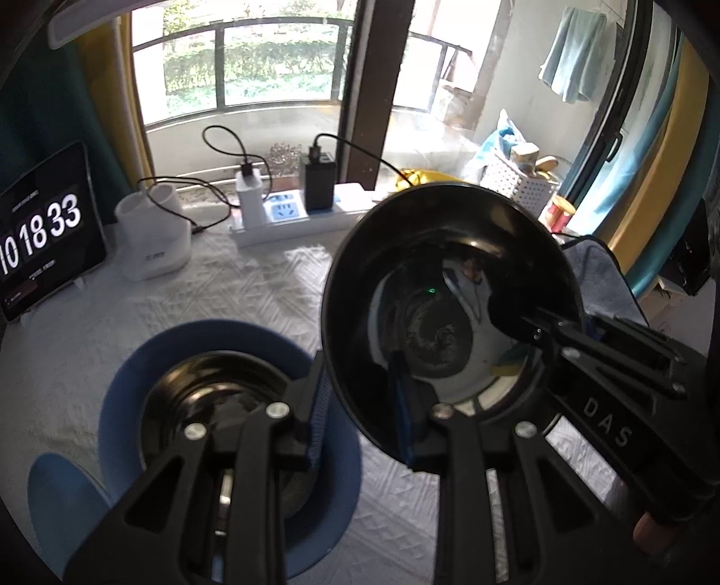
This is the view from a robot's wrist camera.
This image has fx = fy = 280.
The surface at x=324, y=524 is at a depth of 0.105 meters.
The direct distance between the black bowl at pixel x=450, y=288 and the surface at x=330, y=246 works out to 0.214 meters.
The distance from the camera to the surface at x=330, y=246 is 0.334 meters.
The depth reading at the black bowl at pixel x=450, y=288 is 0.145 meters.
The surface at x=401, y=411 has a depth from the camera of 0.084 meters.
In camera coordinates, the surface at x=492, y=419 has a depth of 0.114 meters.
